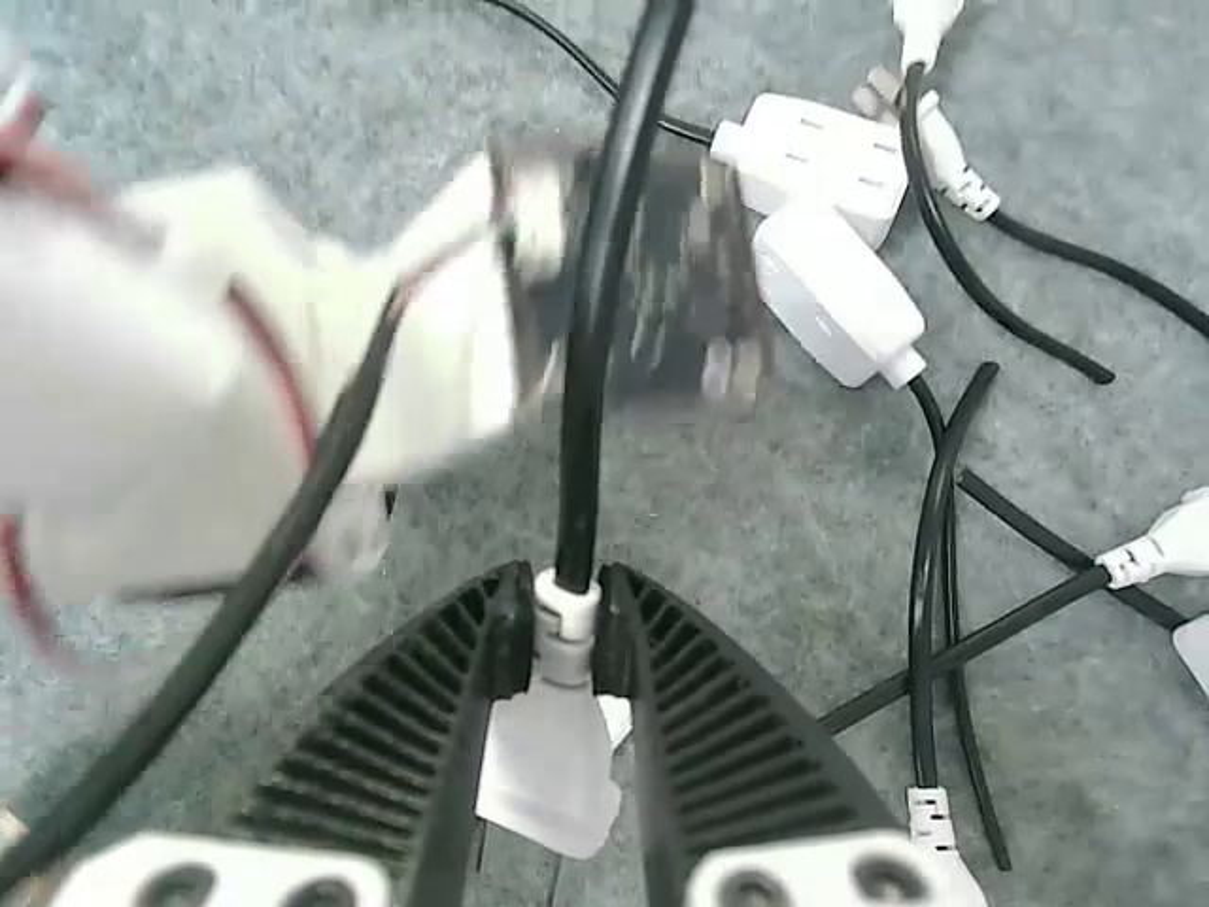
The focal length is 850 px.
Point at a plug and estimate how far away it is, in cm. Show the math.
Position in the image: (828, 288)
Edge pixels: (770, 218), (906, 380)
Span in the image = √((906 − 770)² + (380 − 218)²) = 212 px
Actual span ≈ 5.6 cm
Depth = focal length × actual span ÷ span in the image = 850 × 5.6 ÷ 212 = 22.5 cm
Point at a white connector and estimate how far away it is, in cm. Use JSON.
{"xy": [926, 826], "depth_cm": 21.3}
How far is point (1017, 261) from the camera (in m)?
0.254
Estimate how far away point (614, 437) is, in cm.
24.2
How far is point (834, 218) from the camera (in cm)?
22.7
